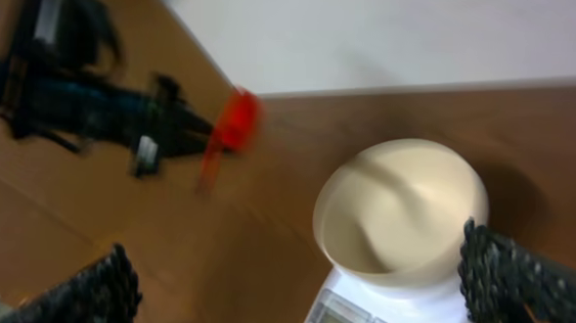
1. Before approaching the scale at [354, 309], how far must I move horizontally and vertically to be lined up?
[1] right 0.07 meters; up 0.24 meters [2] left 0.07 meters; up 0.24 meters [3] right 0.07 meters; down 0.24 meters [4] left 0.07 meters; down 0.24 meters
[3]
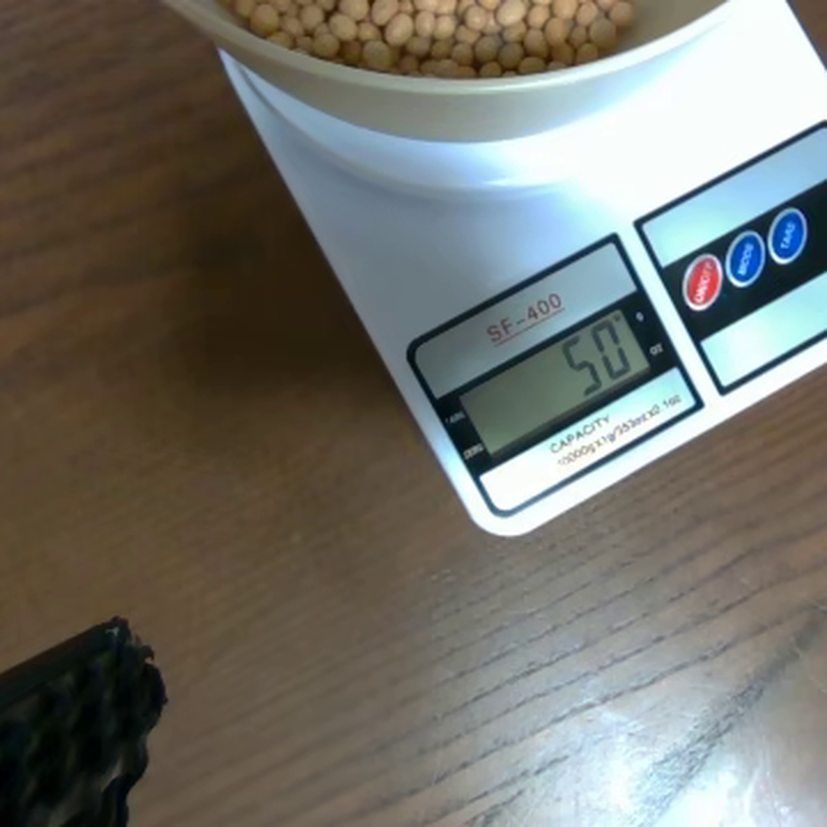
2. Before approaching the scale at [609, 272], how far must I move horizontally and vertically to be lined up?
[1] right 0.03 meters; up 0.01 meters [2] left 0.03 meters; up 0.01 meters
[1]
